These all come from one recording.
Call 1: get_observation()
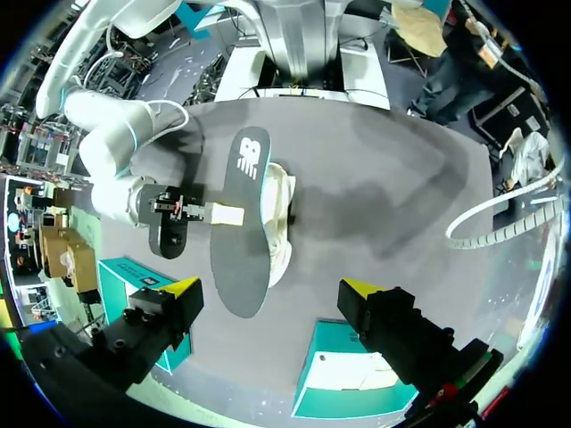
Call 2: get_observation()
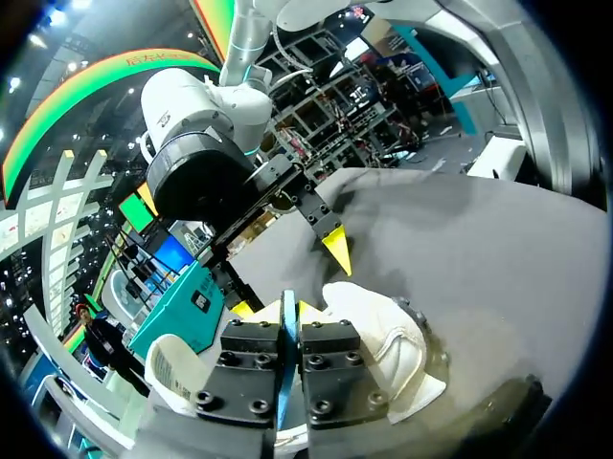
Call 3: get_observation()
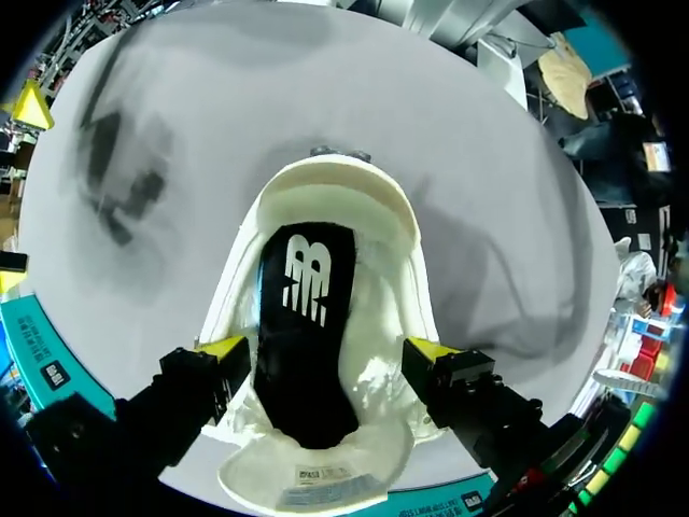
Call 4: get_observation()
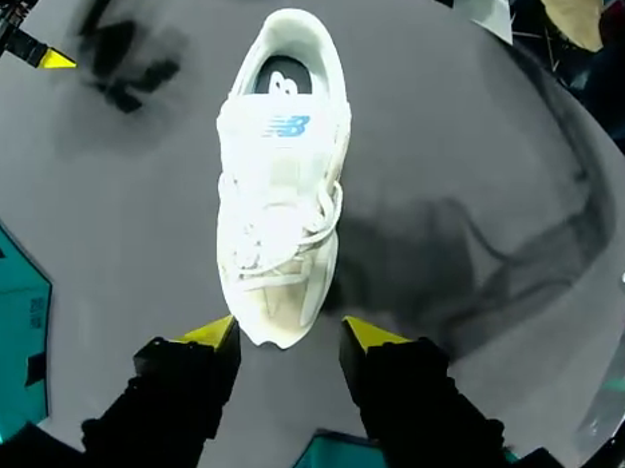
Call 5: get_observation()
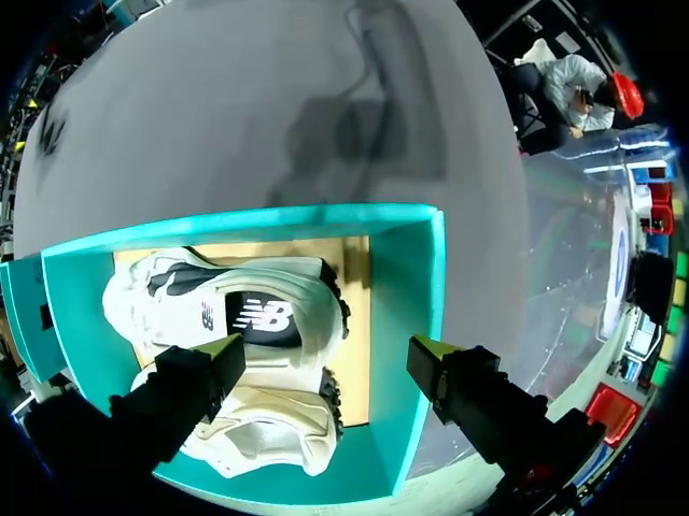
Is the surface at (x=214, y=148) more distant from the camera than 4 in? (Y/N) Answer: Y
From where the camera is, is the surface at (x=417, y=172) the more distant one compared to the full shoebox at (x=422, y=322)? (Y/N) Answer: Y
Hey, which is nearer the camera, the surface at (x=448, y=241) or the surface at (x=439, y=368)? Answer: The surface at (x=439, y=368)
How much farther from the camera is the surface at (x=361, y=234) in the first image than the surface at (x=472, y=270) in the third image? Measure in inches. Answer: 9.8 in
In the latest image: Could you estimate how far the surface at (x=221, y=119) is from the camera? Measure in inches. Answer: Roughly 8.4 in
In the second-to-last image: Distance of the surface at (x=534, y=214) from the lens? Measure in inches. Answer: Roughly 11.4 in
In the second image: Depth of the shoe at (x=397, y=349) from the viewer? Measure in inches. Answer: Roughly 3.1 in
